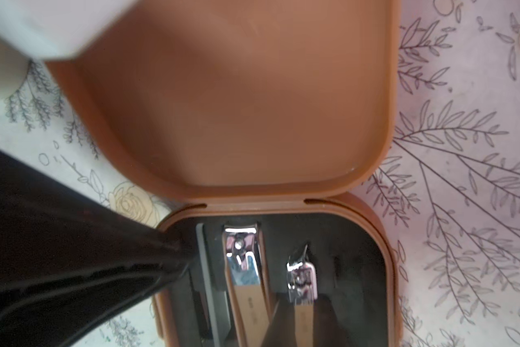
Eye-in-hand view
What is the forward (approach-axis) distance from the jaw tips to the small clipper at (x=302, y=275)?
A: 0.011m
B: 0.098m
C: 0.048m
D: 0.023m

D

